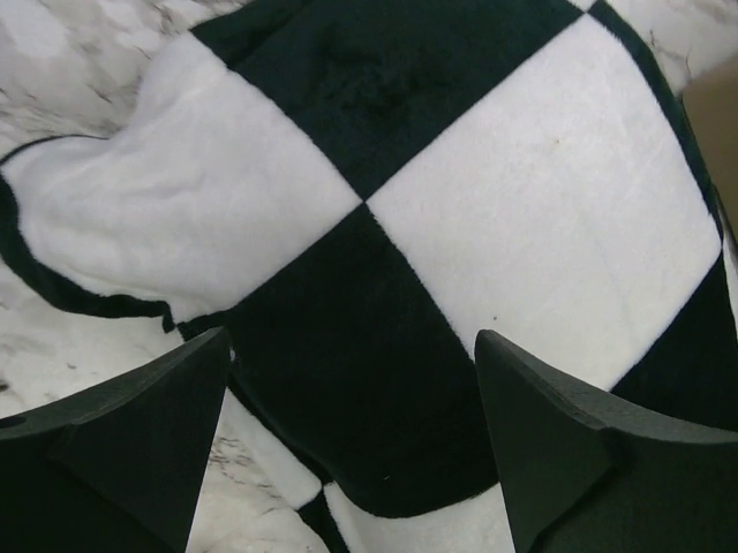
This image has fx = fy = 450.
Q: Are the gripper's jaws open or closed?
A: Open
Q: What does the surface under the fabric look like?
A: Pale, marble-patterned surface
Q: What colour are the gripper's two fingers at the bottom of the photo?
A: The gripper's fingers are a very dark, blackish colour.
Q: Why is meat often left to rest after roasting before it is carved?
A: Resting helps the meat keep more of its juices when it is cut.
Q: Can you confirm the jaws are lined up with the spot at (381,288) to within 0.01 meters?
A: no
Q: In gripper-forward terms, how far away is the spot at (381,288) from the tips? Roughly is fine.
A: roughly 0.04 meters
